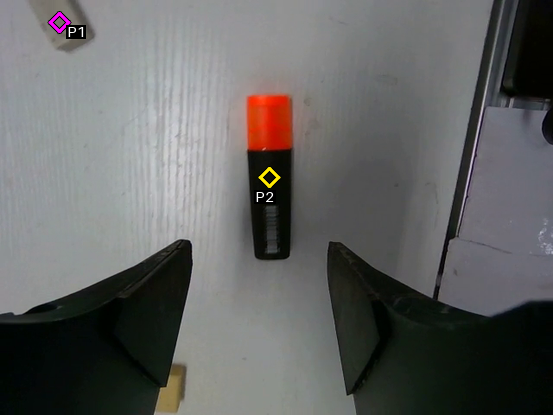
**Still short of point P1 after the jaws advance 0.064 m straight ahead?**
yep

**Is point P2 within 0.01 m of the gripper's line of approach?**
nope

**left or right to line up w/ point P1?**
Left for point P1.

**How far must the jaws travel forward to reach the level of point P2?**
0.067 m ahead.

